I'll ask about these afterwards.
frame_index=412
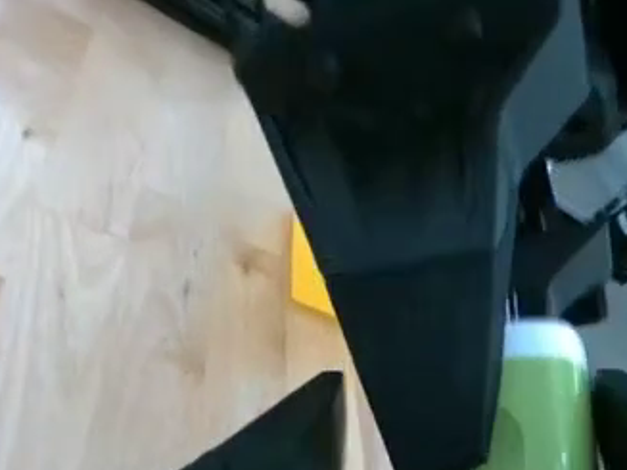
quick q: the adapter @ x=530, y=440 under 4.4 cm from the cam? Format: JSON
{"result": false}
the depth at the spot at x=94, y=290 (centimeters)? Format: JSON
{"result_cm": 30.4}
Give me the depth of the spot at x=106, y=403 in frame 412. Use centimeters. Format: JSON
{"result_cm": 27.1}
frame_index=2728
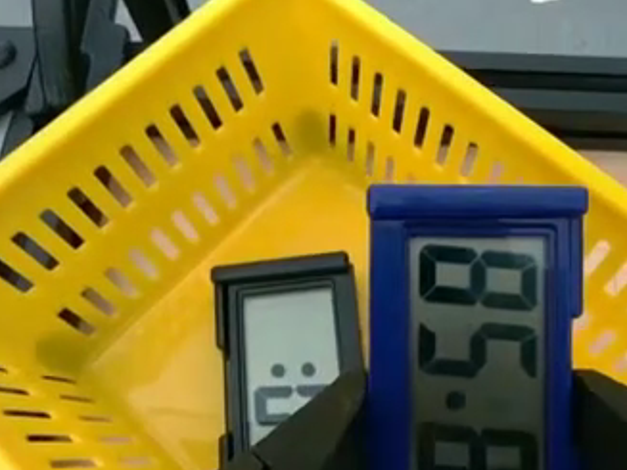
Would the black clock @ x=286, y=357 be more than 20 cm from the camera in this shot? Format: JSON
{"result": false}
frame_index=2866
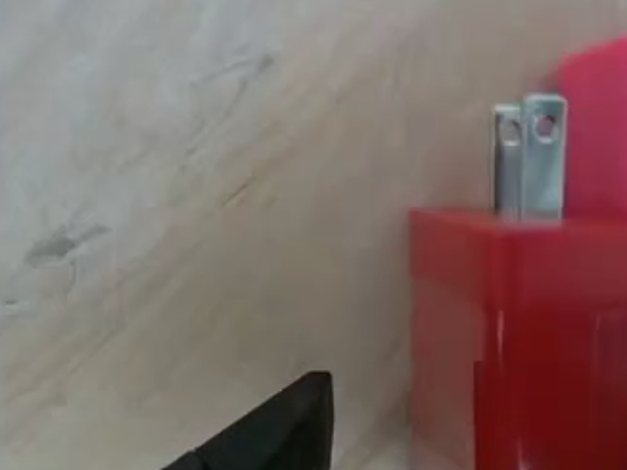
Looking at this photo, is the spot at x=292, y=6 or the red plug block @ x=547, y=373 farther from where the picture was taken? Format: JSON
{"result": "spot at x=292, y=6"}
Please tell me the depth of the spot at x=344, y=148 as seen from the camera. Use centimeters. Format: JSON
{"result_cm": 11.5}
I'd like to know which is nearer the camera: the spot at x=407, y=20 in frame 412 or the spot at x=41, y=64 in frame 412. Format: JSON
{"result": "spot at x=407, y=20 in frame 412"}
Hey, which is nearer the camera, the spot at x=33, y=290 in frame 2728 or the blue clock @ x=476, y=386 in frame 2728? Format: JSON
{"result": "blue clock @ x=476, y=386 in frame 2728"}
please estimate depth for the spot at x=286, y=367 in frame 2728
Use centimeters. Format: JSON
{"result_cm": 14.6}
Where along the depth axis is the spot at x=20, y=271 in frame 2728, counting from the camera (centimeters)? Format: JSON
{"result_cm": 14.0}
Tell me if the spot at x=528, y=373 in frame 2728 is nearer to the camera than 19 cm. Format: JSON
{"result": true}
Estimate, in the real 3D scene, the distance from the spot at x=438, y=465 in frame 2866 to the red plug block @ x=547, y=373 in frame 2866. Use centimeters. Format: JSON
{"result_cm": 3.4}
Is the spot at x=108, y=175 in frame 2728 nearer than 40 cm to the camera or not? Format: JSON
{"result": true}
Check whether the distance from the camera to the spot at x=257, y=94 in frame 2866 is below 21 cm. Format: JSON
{"result": true}
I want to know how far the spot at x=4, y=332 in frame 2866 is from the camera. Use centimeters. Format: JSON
{"result_cm": 11.4}
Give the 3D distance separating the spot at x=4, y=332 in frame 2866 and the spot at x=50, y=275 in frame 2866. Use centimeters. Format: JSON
{"result_cm": 1.3}
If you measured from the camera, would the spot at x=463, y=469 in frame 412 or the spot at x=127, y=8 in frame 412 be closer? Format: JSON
{"result": "spot at x=463, y=469 in frame 412"}
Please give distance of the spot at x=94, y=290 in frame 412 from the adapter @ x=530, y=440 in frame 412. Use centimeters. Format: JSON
{"result_cm": 25.4}
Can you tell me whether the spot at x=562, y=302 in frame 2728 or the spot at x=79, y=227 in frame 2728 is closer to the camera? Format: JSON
{"result": "spot at x=562, y=302 in frame 2728"}
